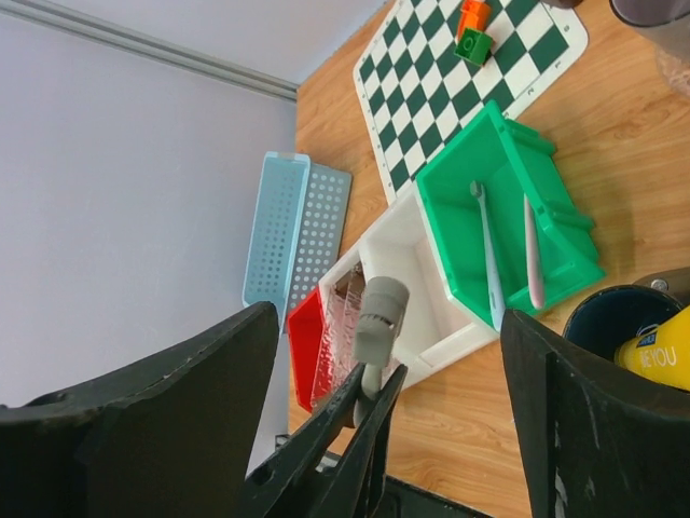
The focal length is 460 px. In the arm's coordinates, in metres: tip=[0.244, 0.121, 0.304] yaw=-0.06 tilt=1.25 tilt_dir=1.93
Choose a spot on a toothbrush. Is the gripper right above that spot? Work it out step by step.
Toothbrush: pixel (497, 297)
Spot straight below the gripper: (664, 321)
Gap right in the picture ≈ -0.163 m
Gap up in the picture ≈ 0.028 m
Picture right, in the arm's axes = (cos(yaw), sin(yaw)) = (cos(-0.06), sin(-0.06)) = (0.998, -0.060)
Picture up, in the arm's axes = (-sin(yaw), cos(yaw)) = (0.060, 0.998)
Move = gap right × picture right + gap up × picture up = -0.163 × (0.998, -0.060) + 0.028 × (0.060, 0.998) = (-0.161, 0.038) m
Goal = tip + move = (0.244, 0.121) + (-0.161, 0.038) = (0.083, 0.159) m
Distance to move = √((-0.161)² + 0.038²) = 0.165 m
Lined up (within 0.02 m)? 0.165 ≥ 0.02, so no
